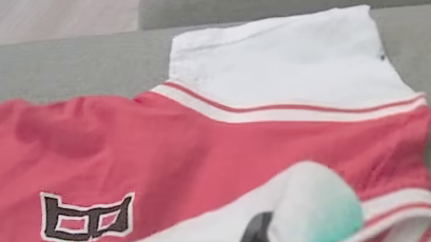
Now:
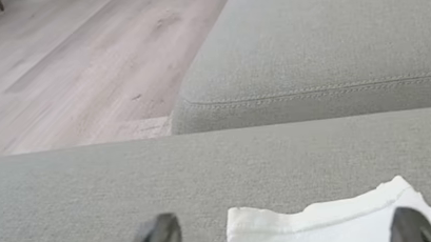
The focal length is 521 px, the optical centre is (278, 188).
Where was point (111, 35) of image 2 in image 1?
out of view
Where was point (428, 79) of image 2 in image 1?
out of view
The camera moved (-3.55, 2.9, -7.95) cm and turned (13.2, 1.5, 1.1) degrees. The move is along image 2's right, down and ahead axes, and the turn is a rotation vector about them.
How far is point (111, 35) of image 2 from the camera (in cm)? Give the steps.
Same point in image 1: out of view, so can't triangulate
Estimated depth ~ 207.1 cm
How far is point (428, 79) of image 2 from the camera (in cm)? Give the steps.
Same point in image 1: out of view, so can't triangulate
Estimated depth ~ 57.6 cm
